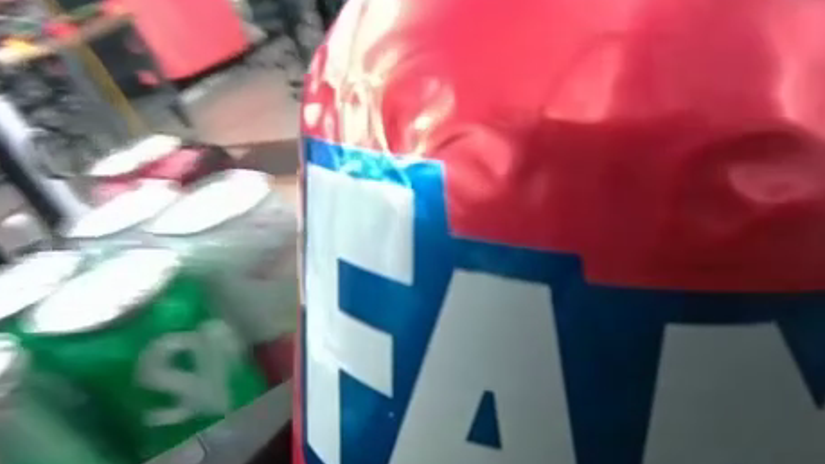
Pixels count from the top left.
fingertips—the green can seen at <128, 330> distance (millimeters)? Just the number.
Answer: 167
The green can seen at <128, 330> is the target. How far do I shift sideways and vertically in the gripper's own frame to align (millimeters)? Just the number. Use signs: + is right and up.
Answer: -132, -32
